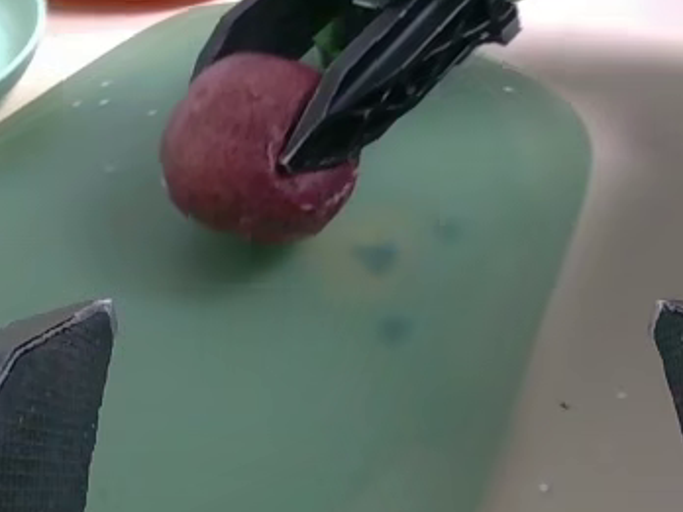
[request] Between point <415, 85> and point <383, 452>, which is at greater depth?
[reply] It would be point <415, 85>.
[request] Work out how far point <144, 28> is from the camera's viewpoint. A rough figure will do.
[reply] Roughly 36 centimeters from the viewpoint.
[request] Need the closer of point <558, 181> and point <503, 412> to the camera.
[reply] Point <503, 412>, I think.
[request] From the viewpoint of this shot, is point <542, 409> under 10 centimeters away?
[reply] No.
